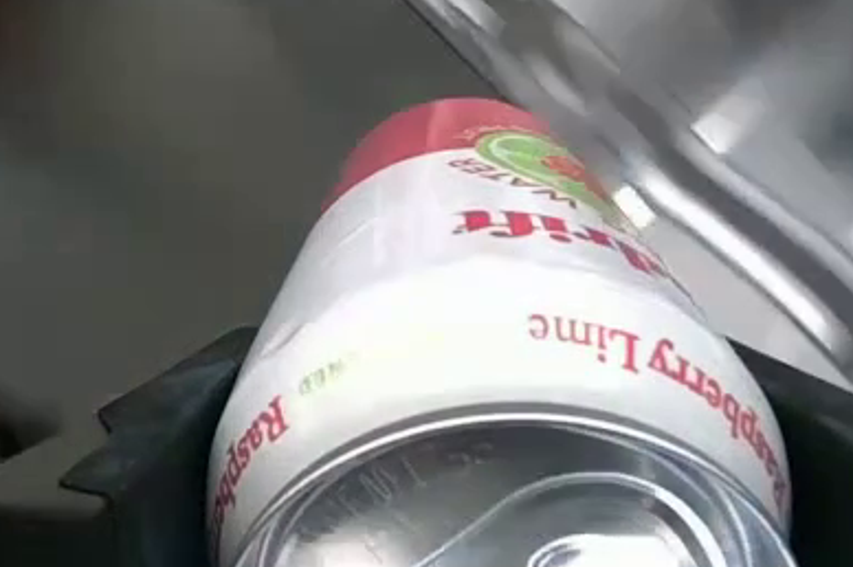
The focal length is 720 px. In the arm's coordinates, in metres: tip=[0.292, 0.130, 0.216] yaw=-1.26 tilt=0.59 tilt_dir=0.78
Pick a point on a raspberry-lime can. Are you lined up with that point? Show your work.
Raspberry-lime can: at (508, 379)
Going straight down, the gripper lands at: (481, 353)
Error right in the image ≈ 0.011 m
Error up in the image ≈ -0.002 m
Image right, in the arm's axes = (cos(yaw), sin(yaw)) = (cos(-1.26), sin(-1.26)) = (0.306, -0.952)
Image up, in the arm's axes = (-sin(yaw), cos(yaw)) = (0.952, 0.306)
Move = error right · image right + error up · image up = 0.011 · (0.306, -0.952) + (-0.002) · (0.952, 0.306) = (0.001, -0.011) m
Target = tip + move = (0.292, 0.130) + (0.001, -0.011) = (0.293, 0.119) m
Distance to move = √(0.001² + (-0.011)²) = 0.011 m
Lined up (within 0.02 m)? 0.011 < 0.02, so yes
